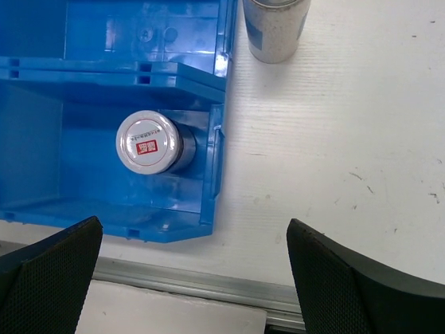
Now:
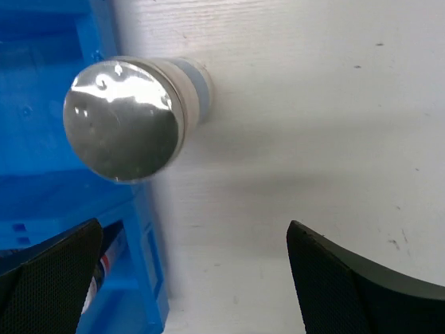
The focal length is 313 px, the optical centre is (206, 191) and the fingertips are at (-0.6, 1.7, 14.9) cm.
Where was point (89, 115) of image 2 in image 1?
out of view
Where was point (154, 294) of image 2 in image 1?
[213, 196]
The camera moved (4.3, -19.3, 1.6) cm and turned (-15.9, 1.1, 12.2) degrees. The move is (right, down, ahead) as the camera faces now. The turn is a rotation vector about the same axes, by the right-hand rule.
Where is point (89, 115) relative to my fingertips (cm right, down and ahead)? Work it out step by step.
Match in image 1: out of view, so can't triangulate
Estimated depth ≈ 14.2 cm
Right of the camera = (x − centre x) × depth / focal length = (89 − 206) × 14.2 / 313 = -5.3 cm
Down from the camera = (y − centre y) × depth / focal length = (115 − 191) × 14.2 / 313 = -3.4 cm
Offset = (right, down, depth) − fingertips = (-5.3, -3.4, 14.2) − (-0.6, 1.7, 14.9) = (-4.7, -5.1, -0.7) cm
Would closing now pinch that exact spot? no
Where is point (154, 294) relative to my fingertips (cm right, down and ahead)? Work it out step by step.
Match in image 1: (213, 196)
Lens distortion: small
Without the rotation = (213, 196) rotated by (15.9, -1.1, -12.2) degrees = (199, 107)
Shift in y = 107 − 294 = -187 px
Pixels from centre = 107 − 191 = -84 px
Depth = (focal length × move down − pixels from centre × move ahead) / shift = (313 × (-19.3) − (-84) × 1.6) / (-187) = (-6040.9 − (-134.4)) / (-187) = -5906.5 / (-187) = 31.6 cm
Right of the camera = (x − centre x) × depth / focal length = (154 − 206) × 31.6 / 313 = -5.2 cm
Down from the camera = (y − centre y) × depth / focal length = (294 − 191) × 31.6 / 313 = 10.4 cm
Offset = (right, down, depth) − fingertips = (-5.2, 10.4, 31.6) − (-0.6, 1.7, 14.9) = (-4.6, 8.7, 16.7) cm
Would closing now pinch that exact spot? no
